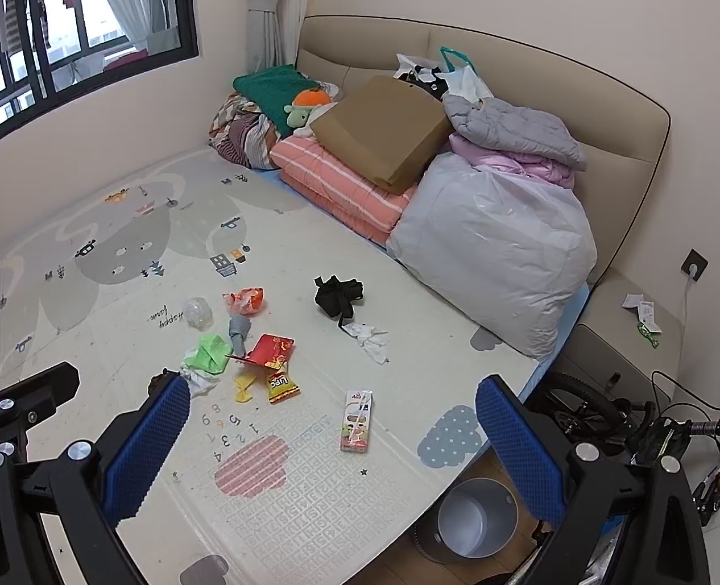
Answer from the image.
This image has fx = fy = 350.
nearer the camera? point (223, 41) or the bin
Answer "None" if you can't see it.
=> the bin
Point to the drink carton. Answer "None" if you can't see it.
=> (358, 421)
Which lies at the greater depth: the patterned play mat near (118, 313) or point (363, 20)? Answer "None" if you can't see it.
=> point (363, 20)
